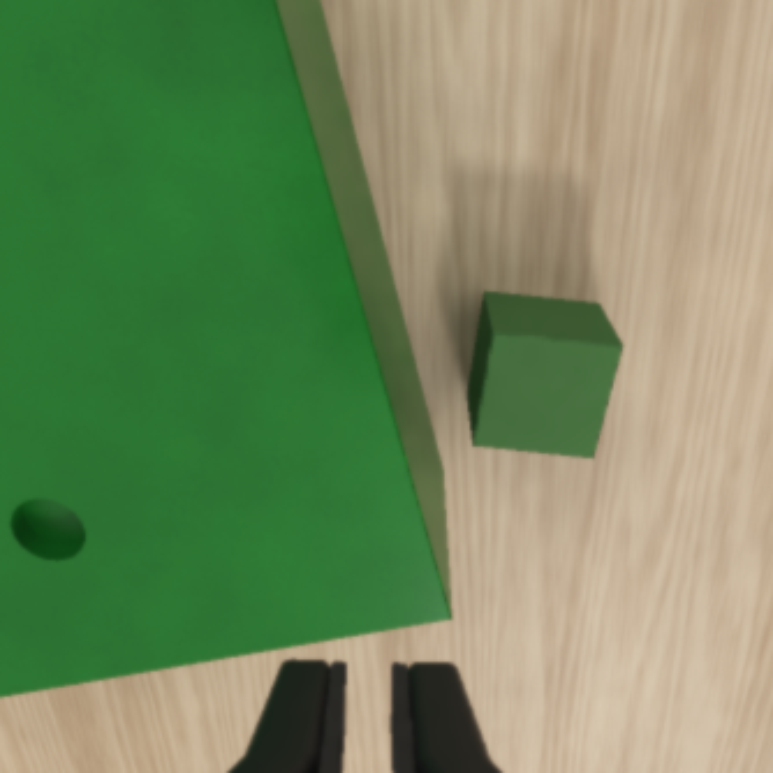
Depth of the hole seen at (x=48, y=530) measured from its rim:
7 millimeters
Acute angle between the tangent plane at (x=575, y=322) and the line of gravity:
0 degrees
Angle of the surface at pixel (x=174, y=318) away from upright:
90 degrees
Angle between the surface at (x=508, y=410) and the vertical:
90 degrees
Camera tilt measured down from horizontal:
65 degrees
